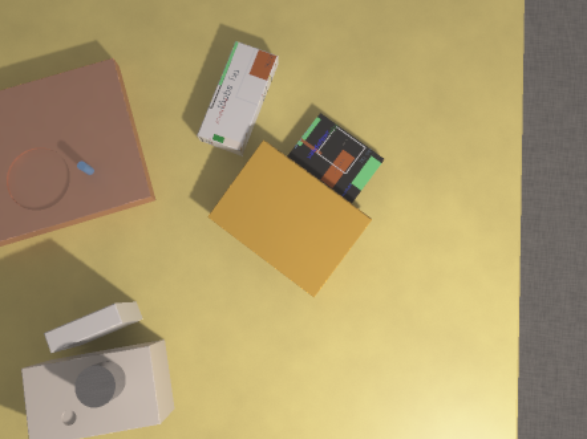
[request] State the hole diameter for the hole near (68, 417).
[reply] 1.0 centimetres
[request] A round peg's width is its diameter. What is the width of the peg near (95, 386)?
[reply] 2.7 centimetres
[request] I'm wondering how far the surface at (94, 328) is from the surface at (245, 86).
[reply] 22.2 centimetres
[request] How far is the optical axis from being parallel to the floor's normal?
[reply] 6°
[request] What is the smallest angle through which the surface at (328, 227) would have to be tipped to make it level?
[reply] 11°
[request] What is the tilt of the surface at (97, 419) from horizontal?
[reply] 0°
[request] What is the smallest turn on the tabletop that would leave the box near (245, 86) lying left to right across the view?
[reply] 70°
